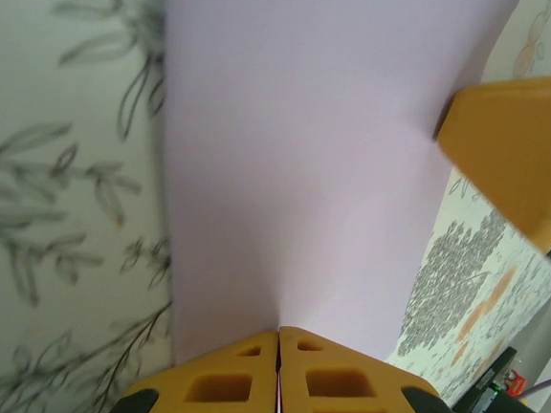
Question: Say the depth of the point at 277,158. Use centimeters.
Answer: 6.8 cm

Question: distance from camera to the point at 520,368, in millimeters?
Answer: 698 mm

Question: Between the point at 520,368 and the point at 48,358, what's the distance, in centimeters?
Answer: 85.5 cm

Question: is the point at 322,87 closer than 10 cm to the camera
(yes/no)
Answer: Yes

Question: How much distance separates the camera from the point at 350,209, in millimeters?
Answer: 92 mm

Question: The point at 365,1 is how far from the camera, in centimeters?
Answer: 6.6 cm

